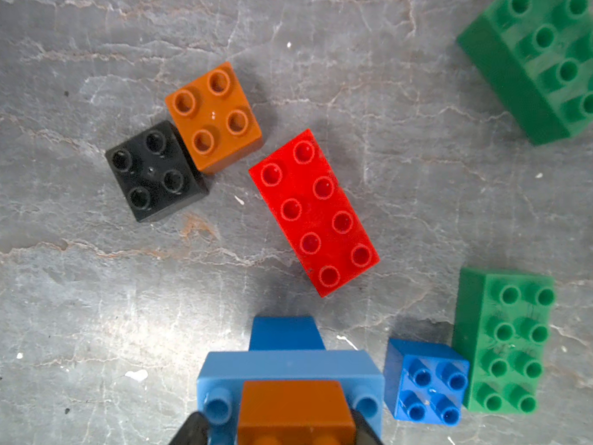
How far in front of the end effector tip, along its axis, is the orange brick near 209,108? 0.074 meters
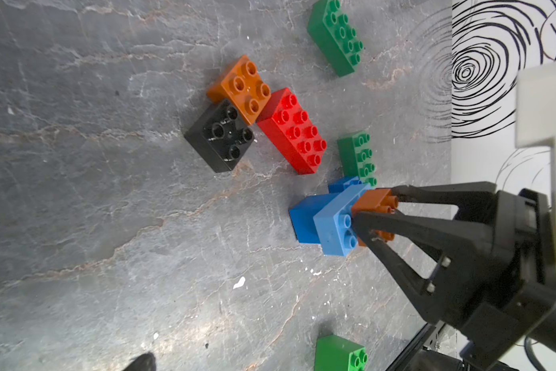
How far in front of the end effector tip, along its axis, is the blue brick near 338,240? 0.108 meters
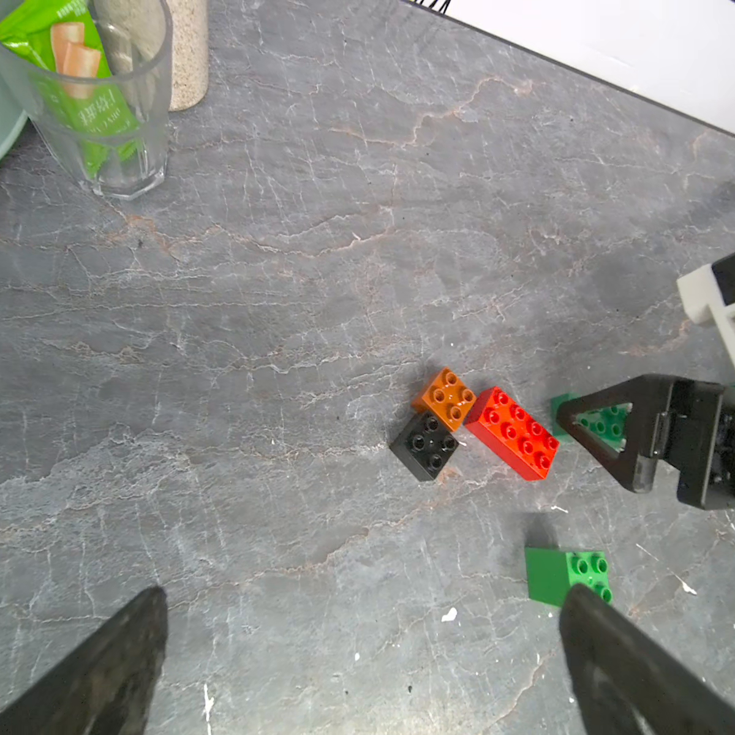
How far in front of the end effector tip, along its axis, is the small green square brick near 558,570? 0.119 meters
